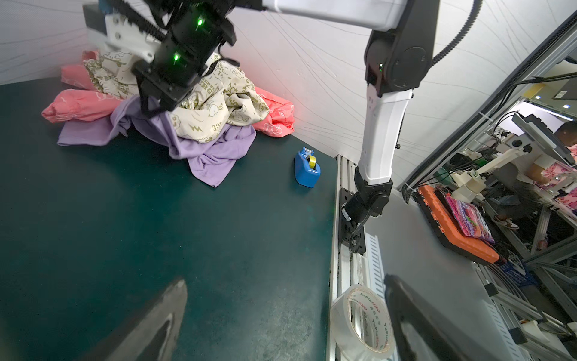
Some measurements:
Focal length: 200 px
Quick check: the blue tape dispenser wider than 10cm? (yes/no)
No.
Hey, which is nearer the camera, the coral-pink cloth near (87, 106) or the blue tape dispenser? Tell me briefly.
It's the coral-pink cloth.
